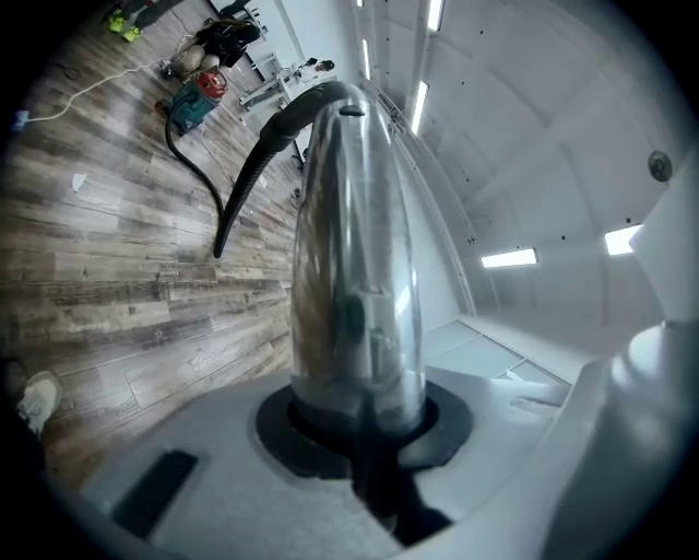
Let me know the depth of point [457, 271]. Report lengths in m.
3.46
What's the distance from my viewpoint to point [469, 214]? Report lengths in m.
3.57
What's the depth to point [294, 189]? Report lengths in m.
3.02
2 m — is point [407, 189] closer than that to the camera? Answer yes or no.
No
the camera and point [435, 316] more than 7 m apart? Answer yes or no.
No
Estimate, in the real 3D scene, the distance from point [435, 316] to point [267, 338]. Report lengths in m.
3.79
